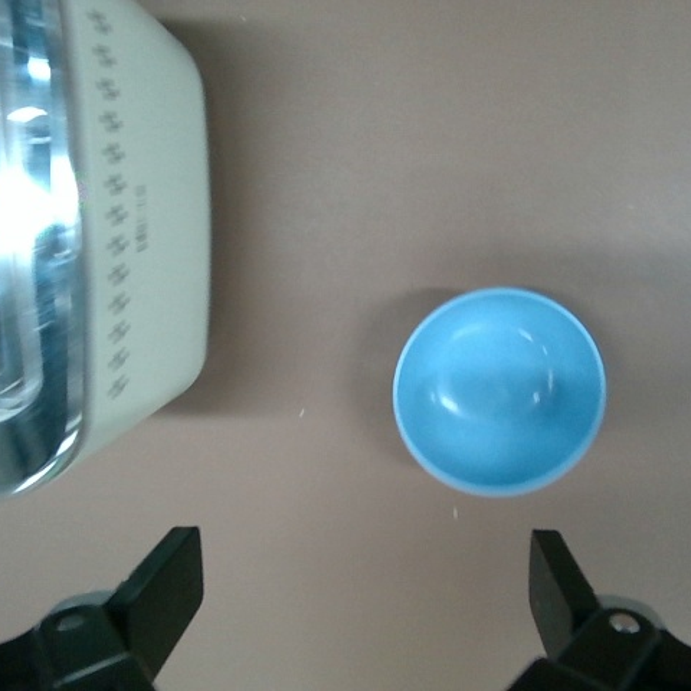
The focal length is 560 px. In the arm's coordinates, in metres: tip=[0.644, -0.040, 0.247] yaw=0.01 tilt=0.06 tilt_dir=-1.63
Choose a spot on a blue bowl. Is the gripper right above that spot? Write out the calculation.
Blue bowl: at (500, 385)
Spot straight below the gripper: (387, 387)
Error right in the image ≈ 0.079 m
Error up in the image ≈ 0.004 m
Image right, in the arm's axes = (cos(yaw), sin(yaw)) = (cos(0.01), sin(0.01)) = (1.000, 0.010)
Image up, in the arm's axes = (-sin(yaw), cos(yaw)) = (-0.010, 1.000)
Move = error right · image right + error up · image up = 0.079 · (1.000, 0.010) + 0.004 · (-0.010, 1.000) = (0.079, 0.005) m
Target = tip + move = (0.644, -0.040) + (0.079, 0.005) = (0.723, -0.035) m
Length of the move = √(0.079² + 0.005²) = 0.079 m
Lined up (within 0.02 m)? 0.079 ≥ 0.02, so no
